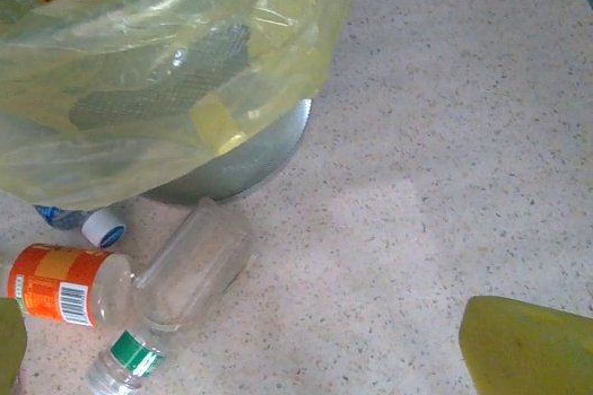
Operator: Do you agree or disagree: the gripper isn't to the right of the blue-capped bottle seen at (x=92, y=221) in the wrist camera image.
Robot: disagree
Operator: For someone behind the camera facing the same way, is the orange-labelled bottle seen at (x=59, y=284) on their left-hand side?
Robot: yes
